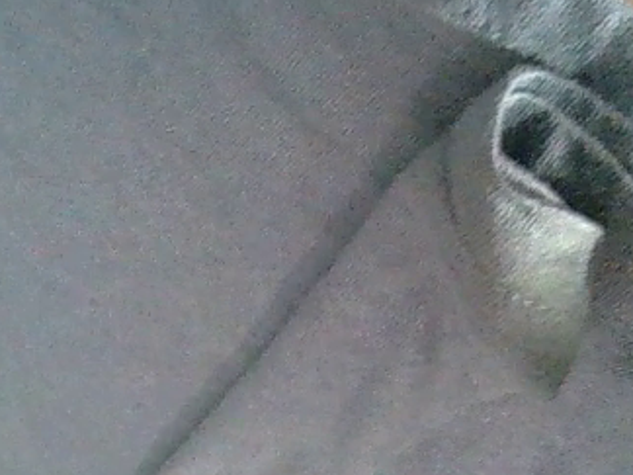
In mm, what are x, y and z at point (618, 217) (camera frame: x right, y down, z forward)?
(41, -3, 103)

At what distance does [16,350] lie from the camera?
7.87 inches

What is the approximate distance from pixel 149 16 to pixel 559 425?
0.10 metres

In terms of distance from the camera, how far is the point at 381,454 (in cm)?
15.7

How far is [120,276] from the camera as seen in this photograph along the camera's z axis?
16.4 centimetres

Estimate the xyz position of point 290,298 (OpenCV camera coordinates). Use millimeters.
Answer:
(-5, 12, 147)

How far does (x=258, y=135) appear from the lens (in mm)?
127

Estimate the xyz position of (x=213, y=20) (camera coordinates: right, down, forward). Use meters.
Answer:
(-0.015, -0.032, 0.118)

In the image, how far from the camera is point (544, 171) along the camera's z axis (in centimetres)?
10.4

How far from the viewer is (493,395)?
0.14m

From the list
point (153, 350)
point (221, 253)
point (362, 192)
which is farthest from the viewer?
point (153, 350)

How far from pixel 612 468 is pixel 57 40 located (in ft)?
0.40

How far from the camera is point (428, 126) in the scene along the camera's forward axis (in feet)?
0.37

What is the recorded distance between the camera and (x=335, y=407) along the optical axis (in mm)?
156

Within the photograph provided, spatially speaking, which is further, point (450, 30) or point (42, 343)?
point (42, 343)

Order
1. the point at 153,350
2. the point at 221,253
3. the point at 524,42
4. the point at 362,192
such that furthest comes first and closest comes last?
the point at 153,350 → the point at 221,253 → the point at 362,192 → the point at 524,42

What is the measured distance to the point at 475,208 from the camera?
0.10 m

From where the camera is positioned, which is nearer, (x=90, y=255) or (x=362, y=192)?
(x=362, y=192)

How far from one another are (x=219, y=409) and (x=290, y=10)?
0.313 feet

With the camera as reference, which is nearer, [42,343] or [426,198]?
[426,198]

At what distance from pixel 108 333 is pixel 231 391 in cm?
3.3
